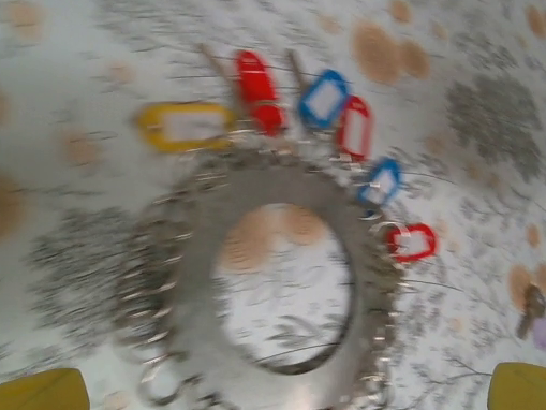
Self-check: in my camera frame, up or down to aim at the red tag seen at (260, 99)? up
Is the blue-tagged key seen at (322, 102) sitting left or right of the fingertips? right
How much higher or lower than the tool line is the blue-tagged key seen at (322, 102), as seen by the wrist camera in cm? up 3.2cm
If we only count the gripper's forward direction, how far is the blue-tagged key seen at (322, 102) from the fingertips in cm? 19.3cm
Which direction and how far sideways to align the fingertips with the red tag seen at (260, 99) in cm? left 1.3cm
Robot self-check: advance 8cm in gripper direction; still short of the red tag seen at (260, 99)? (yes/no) yes
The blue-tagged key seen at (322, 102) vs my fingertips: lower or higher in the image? higher
